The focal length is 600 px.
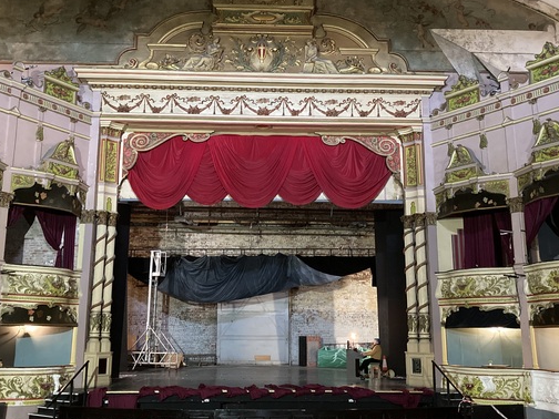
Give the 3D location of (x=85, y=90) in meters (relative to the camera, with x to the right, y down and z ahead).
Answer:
(-5.69, -3.51, 17.62)

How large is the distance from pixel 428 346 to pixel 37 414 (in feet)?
33.5

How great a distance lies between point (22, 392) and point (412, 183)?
11.8 meters

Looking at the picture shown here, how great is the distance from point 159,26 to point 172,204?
547cm

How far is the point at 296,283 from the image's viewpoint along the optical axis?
24040mm

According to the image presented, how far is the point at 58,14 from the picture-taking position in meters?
18.0

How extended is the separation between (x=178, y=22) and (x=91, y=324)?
9.22m

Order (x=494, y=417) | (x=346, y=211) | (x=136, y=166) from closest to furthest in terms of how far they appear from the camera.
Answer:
(x=494, y=417), (x=136, y=166), (x=346, y=211)

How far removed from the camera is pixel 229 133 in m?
18.2

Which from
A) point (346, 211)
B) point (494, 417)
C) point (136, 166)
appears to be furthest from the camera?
point (346, 211)

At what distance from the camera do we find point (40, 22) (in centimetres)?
1785

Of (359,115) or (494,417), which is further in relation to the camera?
(359,115)

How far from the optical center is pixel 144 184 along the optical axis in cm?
1768

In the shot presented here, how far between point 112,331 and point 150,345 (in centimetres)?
676

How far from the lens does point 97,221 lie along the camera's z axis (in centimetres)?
1686

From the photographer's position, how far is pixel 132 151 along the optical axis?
1773 centimetres

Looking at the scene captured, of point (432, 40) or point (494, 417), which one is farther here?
point (432, 40)

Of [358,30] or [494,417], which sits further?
[358,30]

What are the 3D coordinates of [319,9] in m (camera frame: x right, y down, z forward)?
(1.25, -6.19, 18.63)

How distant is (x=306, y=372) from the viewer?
822 inches

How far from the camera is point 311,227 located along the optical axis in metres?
25.8

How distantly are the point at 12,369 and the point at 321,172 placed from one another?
9758 millimetres

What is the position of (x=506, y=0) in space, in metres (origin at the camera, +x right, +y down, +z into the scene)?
(7.07, -6.52, 18.85)
